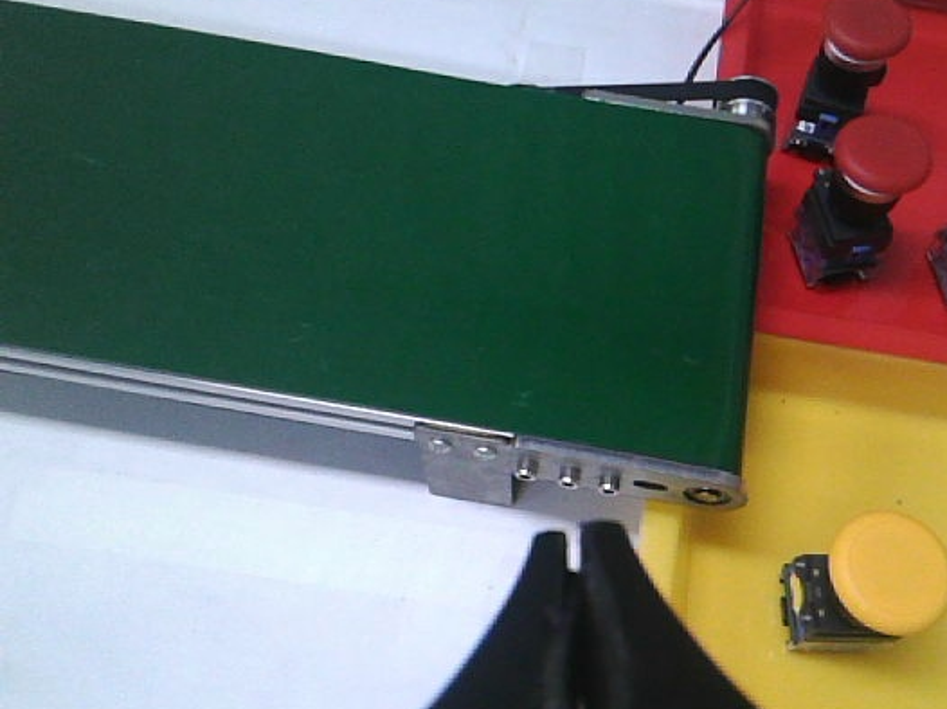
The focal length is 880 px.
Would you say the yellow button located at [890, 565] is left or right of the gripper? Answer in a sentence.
To line up with the yellow button located at [890, 565], the gripper must shift right.
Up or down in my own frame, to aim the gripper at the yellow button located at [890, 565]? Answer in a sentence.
For pointing at the yellow button located at [890, 565], the required vertical shift in the tool frame is down.
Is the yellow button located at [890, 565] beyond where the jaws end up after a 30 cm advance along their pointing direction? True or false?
False.
